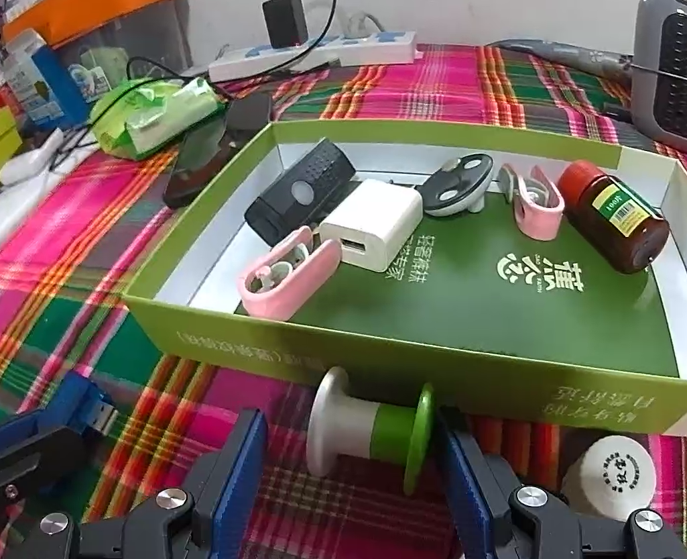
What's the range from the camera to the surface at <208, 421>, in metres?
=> 0.137 m.
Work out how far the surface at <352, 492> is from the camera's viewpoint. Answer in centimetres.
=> 11.3 cm.
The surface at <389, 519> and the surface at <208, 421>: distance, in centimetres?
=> 7.3 cm.
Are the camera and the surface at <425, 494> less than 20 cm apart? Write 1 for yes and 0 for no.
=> 1
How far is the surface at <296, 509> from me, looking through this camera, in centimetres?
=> 11.1 cm.
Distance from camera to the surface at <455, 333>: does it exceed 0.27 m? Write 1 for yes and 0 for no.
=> 0
